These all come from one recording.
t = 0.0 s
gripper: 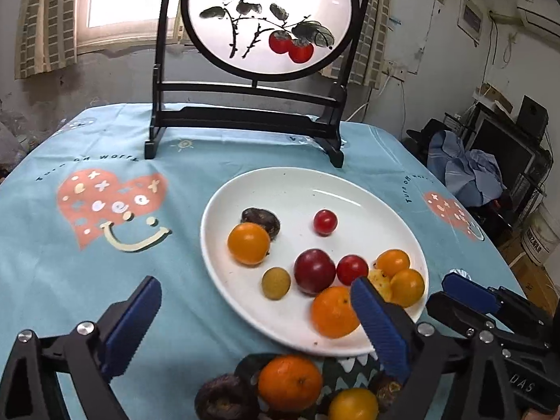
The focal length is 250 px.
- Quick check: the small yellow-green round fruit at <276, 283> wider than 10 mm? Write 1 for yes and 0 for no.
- 1
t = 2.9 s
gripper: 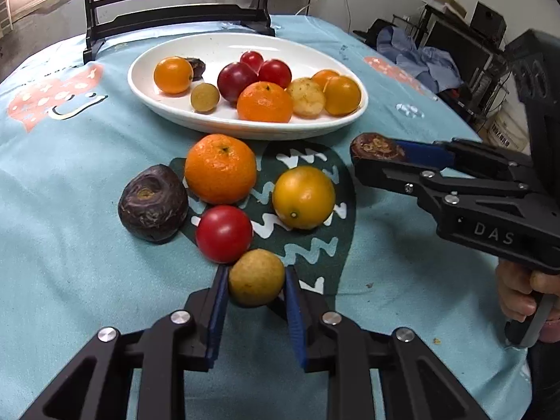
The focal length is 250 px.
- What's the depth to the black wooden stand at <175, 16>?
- 346 mm.
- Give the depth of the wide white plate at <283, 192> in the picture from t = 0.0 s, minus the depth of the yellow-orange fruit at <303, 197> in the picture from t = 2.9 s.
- 196 mm.
